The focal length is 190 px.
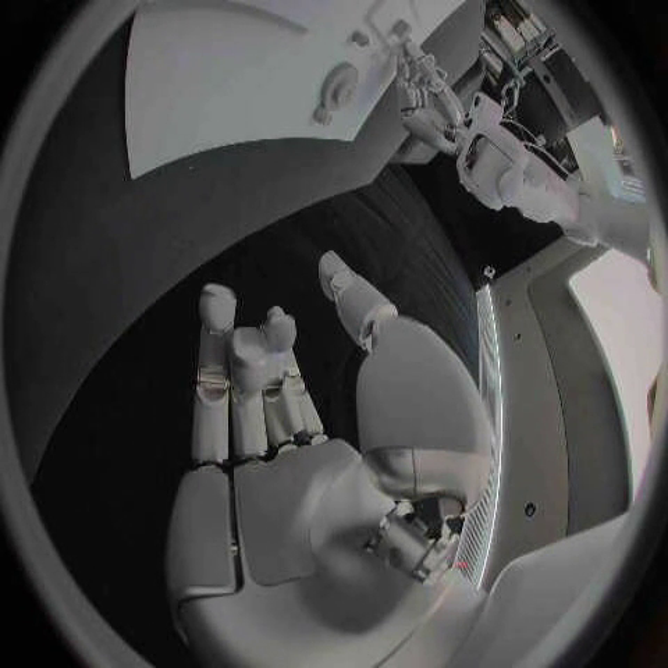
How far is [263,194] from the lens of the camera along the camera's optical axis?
0.887ft

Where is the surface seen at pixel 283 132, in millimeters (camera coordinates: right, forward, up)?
(-59, 184, 206)

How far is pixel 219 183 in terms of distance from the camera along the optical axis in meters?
0.178

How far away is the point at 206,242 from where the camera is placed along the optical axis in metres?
0.238

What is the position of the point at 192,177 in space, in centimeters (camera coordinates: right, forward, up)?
(-14.4, 14.1, 13.2)

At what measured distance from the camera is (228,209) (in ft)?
0.755

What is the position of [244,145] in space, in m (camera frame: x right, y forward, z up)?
(-0.099, 0.164, 0.176)

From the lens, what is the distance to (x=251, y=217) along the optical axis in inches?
11.51

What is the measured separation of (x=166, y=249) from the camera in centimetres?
17.4

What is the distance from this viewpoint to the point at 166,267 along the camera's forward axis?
0.628 feet

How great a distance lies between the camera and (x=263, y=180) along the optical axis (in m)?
0.243

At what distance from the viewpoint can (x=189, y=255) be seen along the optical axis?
8.75 inches
